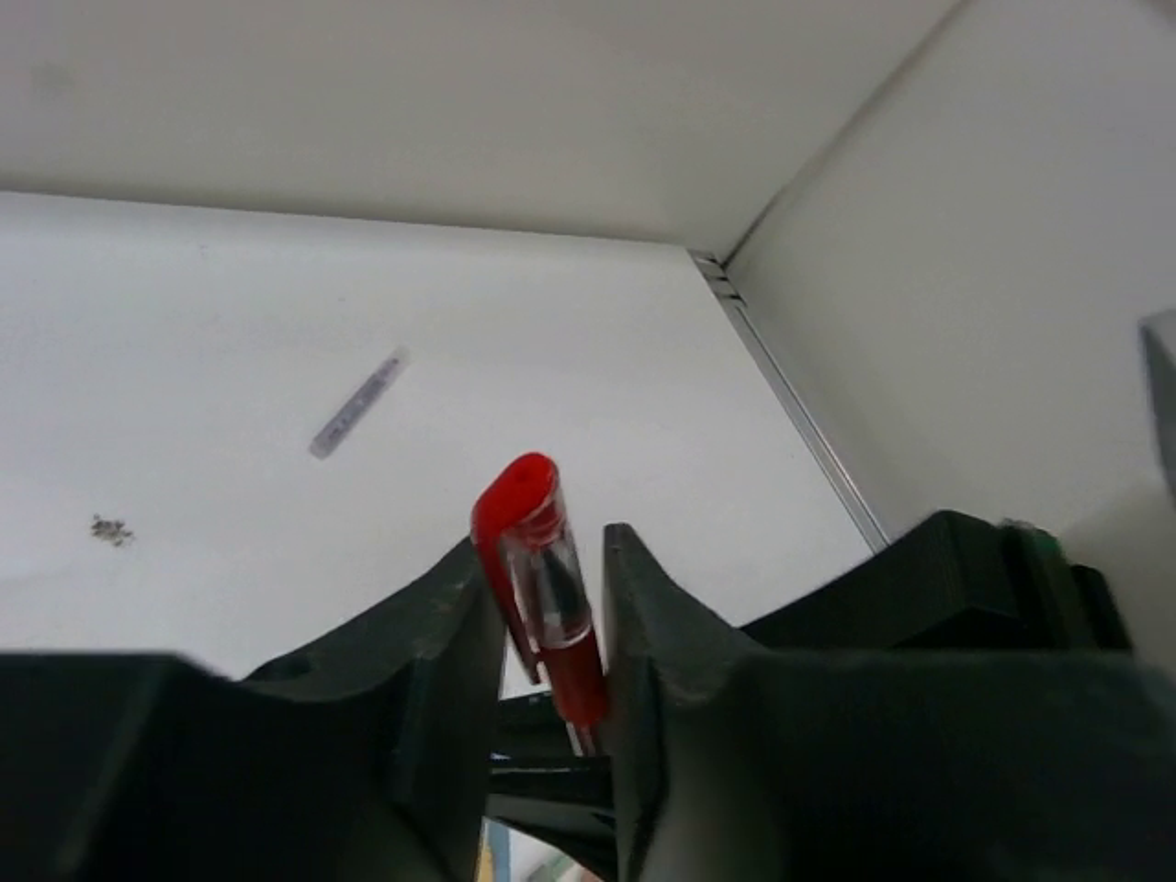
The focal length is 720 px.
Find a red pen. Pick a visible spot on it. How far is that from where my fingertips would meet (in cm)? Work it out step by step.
Where the fingertips would meet: pixel (554, 534), depth ≈ 14.9 cm
Red pen: pixel (520, 531), depth ≈ 10.4 cm
Forward = object depth - fingertip depth = 10.4 - 14.9 = -4.5 cm
Right of the fingertips ≈ -0.3 cm
Down from the fingertips ≈ -0.5 cm
Straight-line distance = √(forward² + right² + down²) = √((-4.5)² + (-0.3)² + (-0.5)²) = 4.5 cm
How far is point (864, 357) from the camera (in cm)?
80.7
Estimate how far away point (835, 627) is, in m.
0.14
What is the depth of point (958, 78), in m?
0.69
